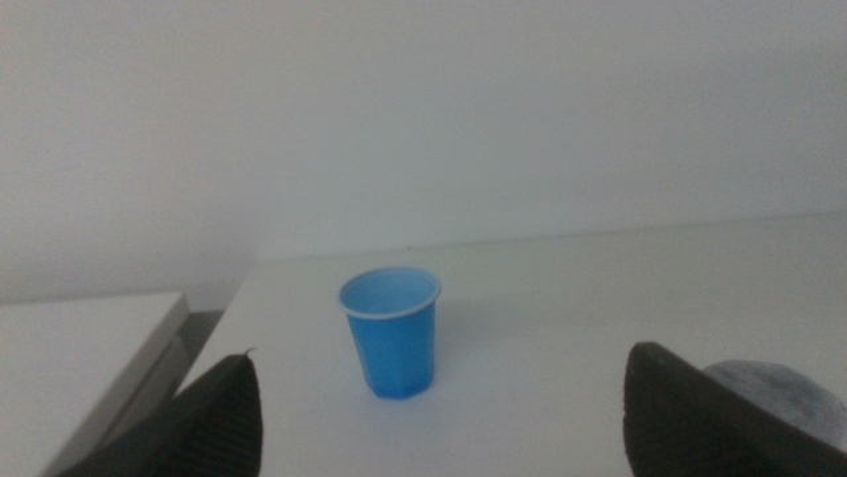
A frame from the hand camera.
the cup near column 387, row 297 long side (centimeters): 9
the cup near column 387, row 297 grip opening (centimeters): 5
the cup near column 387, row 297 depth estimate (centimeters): 43
